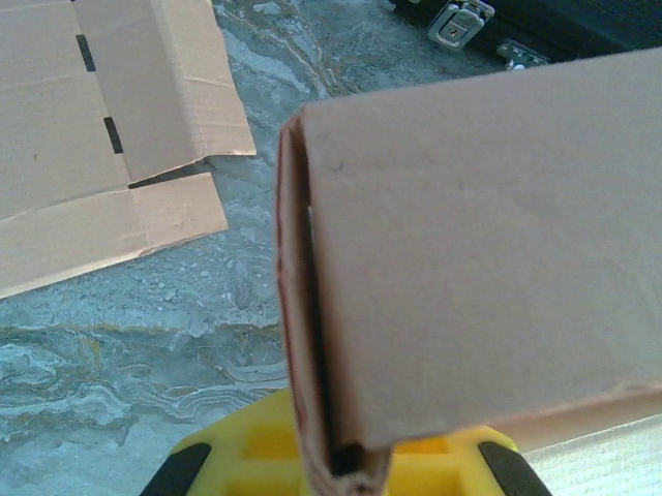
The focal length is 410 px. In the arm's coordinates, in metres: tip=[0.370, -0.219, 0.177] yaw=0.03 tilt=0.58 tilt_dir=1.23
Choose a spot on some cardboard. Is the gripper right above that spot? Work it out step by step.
Cardboard: pixel (95, 71)
Where the gripper would land: (282, 328)
Offset right in the picture ≈ -0.102 m
Offset up in the picture ≈ 0.139 m
Picture right, in the arm's axes = (cos(yaw), sin(yaw)) = (cos(0.03), sin(0.03)) = (1.000, 0.030)
Picture up, in the arm's axes = (-sin(yaw), cos(yaw)) = (-0.030, 1.000)
Move = offset right * picture right + offset up * picture up = -0.102 * (1.000, 0.030) + 0.139 * (-0.030, 1.000) = (-0.106, 0.136) m
Goal = tip + move = (0.370, -0.219) + (-0.106, 0.136) = (0.264, -0.083) m
Distance to move = sqrt((-0.106)^2 + 0.136^2) = 0.172 m
Lined up (within 0.02 m)? 0.172 >= 0.02, so no
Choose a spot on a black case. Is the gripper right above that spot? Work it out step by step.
Black case: pixel (562, 30)
Where the gripper would land: (282, 328)
Offset right in the picture ≈ 0.155 m
Offset up in the picture ≈ 0.174 m
Picture right, in the arm's axes = (cos(yaw), sin(yaw)) = (cos(0.03), sin(0.03)) = (1.000, 0.030)
Picture up, in the arm's axes = (-sin(yaw), cos(yaw)) = (-0.030, 1.000)
Move = offset right * picture right + offset up * picture up = 0.155 * (1.000, 0.030) + 0.174 * (-0.030, 1.000) = (0.150, 0.179) m
Goal = tip + move = (0.370, -0.219) + (0.150, 0.179) = (0.520, -0.040) m
Distance to move = sqrt(0.150^2 + 0.179^2) = 0.234 m
Lined up (within 0.02 m)? 0.234 >= 0.02, so no
